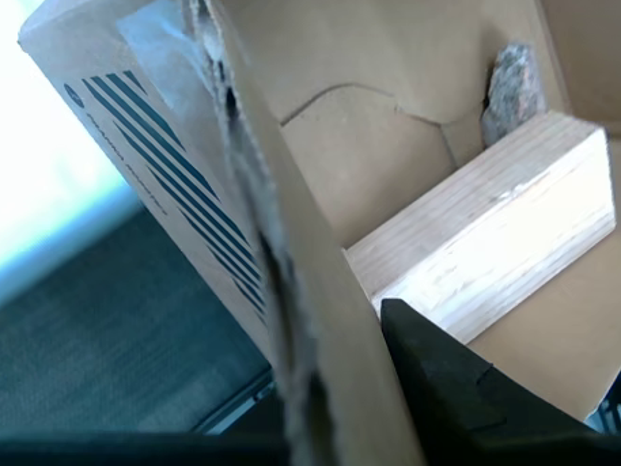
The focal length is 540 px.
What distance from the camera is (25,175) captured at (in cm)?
22.3

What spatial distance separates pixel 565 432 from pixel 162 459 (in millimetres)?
42

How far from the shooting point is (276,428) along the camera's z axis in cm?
5.7

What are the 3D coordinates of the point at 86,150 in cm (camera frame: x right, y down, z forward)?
(-9.8, -3.6, 23.4)

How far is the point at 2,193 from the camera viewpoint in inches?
8.64

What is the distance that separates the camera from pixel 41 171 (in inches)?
8.88

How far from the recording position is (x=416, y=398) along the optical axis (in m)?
0.074

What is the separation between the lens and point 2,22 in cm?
22.5

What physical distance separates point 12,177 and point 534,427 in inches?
8.86

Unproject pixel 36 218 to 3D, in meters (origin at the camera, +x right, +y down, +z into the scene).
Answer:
(-0.115, -0.006, 0.223)

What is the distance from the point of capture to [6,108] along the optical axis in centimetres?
22.3

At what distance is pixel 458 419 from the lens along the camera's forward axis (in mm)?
60

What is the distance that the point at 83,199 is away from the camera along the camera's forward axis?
0.232 m

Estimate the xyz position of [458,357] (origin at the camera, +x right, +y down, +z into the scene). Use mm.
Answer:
(21, 18, 76)
